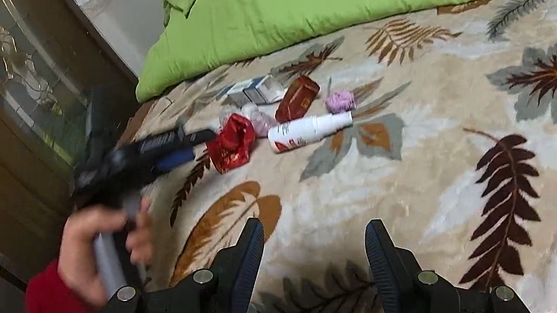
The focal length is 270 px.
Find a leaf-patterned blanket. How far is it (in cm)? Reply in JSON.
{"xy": [427, 160], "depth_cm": 22.5}
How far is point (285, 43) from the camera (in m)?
0.522
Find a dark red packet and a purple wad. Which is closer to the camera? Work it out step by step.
Dark red packet: pixel (298, 99), depth ≈ 34.0 cm
Purple wad: pixel (341, 102), depth ≈ 30.4 cm
Comparison: 30.4 < 34.0
Answer: purple wad
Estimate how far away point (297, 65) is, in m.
0.457
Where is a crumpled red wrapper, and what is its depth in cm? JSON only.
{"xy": [233, 144], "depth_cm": 33.6}
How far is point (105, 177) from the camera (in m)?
0.179
